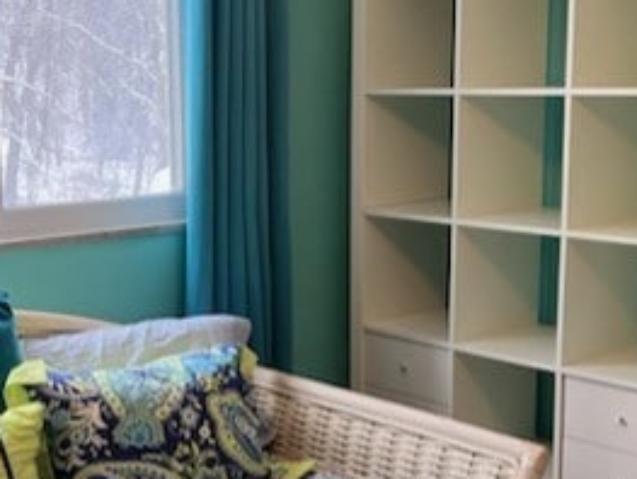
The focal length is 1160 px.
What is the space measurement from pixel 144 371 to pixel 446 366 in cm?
105

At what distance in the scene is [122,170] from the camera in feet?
9.96

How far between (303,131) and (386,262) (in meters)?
0.46

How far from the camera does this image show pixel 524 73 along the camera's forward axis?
3319 mm

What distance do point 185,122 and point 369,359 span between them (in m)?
0.91

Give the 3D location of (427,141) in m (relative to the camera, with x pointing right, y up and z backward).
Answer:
(0.33, 0.30, -3.56)

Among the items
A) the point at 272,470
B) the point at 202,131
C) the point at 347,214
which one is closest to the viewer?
the point at 272,470

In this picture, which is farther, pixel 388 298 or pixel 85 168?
pixel 388 298

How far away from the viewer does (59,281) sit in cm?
291

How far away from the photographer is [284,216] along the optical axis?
3.23m

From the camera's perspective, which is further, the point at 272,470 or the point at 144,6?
the point at 144,6

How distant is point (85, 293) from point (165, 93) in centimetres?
58

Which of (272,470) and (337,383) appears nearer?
(272,470)

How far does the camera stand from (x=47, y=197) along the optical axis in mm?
2893

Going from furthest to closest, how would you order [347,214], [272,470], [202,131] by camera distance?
[347,214]
[202,131]
[272,470]

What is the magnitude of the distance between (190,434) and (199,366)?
0.19m

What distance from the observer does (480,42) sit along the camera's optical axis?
3.17 metres

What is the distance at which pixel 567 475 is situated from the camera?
9.82 ft

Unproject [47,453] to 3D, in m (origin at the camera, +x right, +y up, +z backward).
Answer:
(-0.54, -0.42, -2.26)

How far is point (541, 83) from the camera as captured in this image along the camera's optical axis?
3.38 metres

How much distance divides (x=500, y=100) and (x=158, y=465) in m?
1.49

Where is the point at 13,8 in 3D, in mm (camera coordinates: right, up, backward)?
(-736, 557, -2770)

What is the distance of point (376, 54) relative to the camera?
3383 mm
